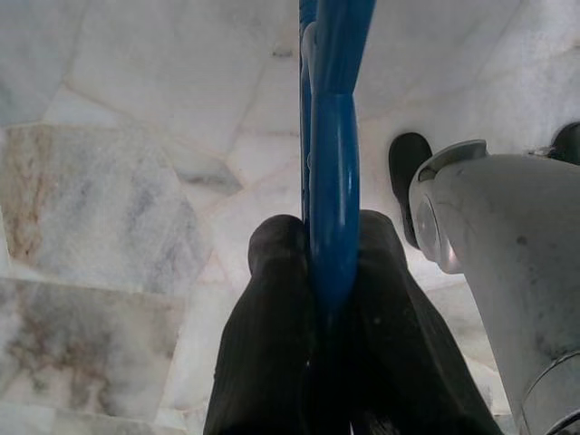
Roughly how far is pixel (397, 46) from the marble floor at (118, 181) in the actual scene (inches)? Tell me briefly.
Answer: 21.0 inches or so.
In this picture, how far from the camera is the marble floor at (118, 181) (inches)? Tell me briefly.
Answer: Somewhere near 26.2 inches.
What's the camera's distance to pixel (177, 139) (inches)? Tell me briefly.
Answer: The camera is 24.9 inches from pixel (177, 139).
